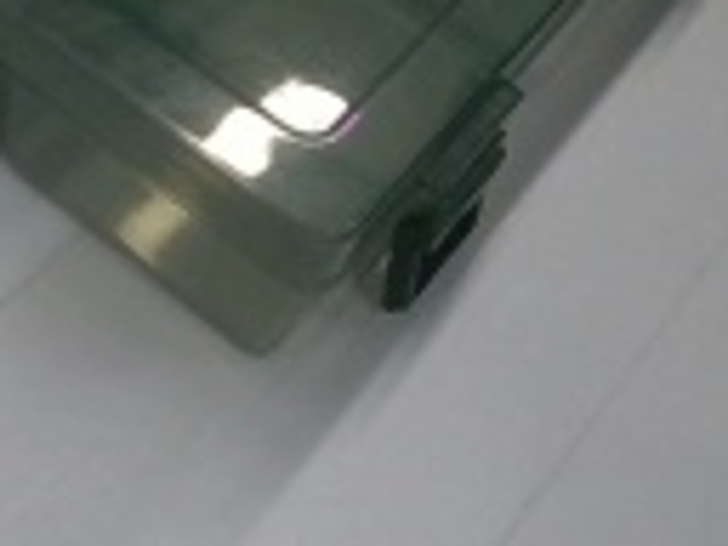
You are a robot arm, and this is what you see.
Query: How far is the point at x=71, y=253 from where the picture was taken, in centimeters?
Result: 22.4 cm.
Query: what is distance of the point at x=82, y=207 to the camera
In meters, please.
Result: 0.222 m.
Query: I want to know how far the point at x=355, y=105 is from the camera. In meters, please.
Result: 0.199 m.
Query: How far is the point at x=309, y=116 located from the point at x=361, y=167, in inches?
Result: 0.5 in.
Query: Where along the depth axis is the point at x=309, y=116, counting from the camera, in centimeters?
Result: 19.6 cm.
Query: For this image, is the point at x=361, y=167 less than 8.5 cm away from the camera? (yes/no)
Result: No.
